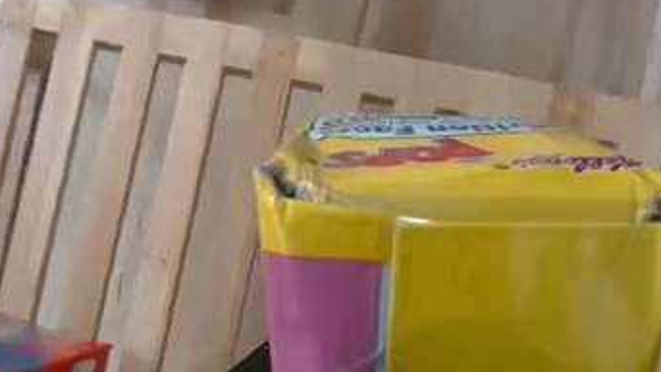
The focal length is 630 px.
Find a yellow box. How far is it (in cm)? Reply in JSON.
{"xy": [476, 241], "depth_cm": 5.4}
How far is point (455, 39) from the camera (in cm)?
39.3
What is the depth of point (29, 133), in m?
0.247
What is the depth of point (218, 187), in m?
0.236
